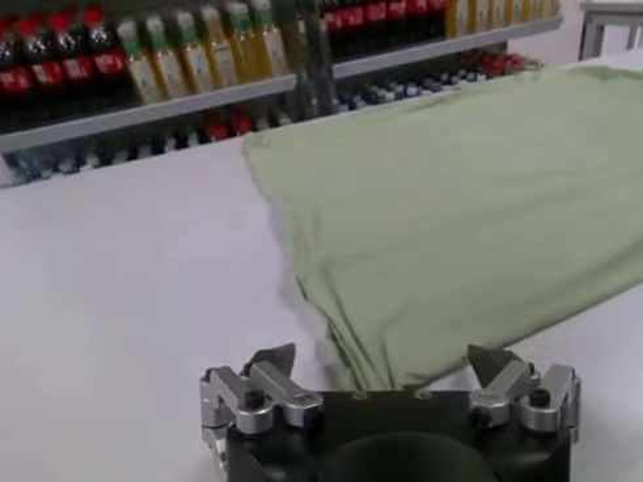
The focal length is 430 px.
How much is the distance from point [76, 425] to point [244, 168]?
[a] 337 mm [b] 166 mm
[a]
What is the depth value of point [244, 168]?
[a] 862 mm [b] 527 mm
[b]
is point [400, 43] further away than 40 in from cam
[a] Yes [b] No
[a]
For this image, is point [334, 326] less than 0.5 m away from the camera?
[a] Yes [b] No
[a]
